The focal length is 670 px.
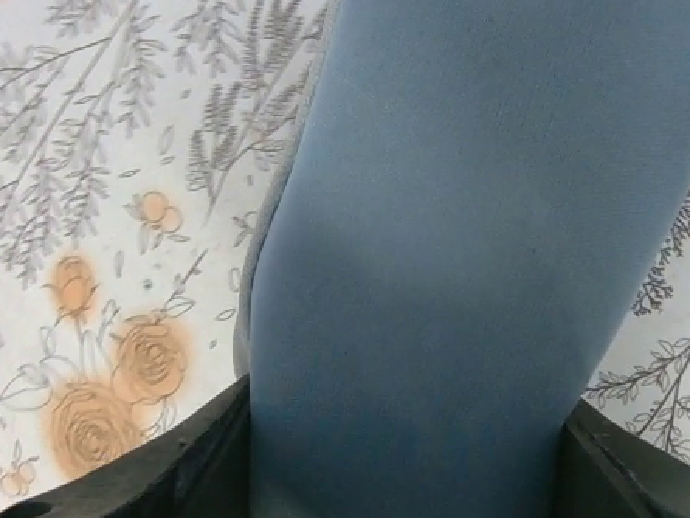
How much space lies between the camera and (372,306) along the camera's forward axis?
0.11 metres

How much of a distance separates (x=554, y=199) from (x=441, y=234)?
0.71 inches

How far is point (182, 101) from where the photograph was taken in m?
0.22

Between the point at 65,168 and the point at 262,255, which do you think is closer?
the point at 262,255

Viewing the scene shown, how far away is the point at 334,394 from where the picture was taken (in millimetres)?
112

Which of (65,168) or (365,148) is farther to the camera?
(65,168)

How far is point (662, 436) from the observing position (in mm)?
173

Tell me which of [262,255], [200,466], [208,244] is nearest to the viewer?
[200,466]

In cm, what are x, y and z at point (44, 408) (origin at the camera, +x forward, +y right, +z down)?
(25.3, -11.1, 5.6)

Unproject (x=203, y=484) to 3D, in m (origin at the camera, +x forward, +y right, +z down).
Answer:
(0.094, -0.020, 0.032)

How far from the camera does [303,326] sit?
112 mm

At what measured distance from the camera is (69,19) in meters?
0.23

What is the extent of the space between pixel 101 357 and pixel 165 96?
0.09 m

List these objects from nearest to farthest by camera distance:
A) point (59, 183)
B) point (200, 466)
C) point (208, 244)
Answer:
point (200, 466)
point (208, 244)
point (59, 183)

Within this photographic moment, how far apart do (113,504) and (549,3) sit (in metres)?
0.09

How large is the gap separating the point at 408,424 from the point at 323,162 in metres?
0.04

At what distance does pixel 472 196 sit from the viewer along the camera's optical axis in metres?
0.10

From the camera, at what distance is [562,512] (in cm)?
10.3

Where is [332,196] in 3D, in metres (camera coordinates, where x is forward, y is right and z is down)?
(0.109, -0.002, -0.010)

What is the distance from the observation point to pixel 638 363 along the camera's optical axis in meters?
0.17

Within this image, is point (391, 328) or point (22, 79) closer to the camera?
point (391, 328)

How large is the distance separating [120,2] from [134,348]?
11.3 cm
